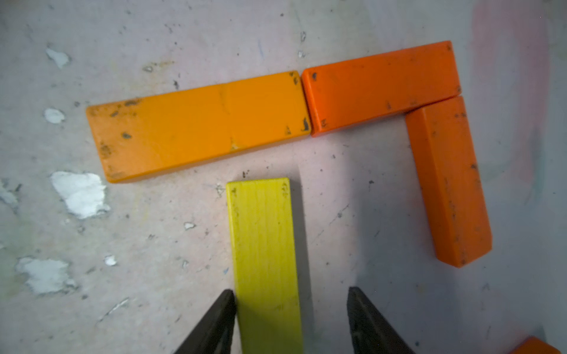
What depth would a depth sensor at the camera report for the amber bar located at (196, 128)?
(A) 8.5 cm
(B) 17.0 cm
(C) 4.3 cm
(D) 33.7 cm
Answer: (A)
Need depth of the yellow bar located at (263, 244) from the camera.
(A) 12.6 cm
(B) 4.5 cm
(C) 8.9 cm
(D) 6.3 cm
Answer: (C)
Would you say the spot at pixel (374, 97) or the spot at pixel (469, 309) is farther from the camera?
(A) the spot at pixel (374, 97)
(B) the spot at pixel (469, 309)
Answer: (B)
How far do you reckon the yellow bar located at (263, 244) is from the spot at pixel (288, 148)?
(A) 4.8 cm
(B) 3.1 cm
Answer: (A)
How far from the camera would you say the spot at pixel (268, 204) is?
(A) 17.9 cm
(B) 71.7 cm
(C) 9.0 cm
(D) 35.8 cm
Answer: (C)
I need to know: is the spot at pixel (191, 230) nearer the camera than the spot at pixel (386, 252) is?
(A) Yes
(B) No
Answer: (A)
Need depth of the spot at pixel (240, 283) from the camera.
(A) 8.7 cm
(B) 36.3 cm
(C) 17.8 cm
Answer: (A)
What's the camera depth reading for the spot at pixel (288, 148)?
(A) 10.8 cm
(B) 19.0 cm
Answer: (A)
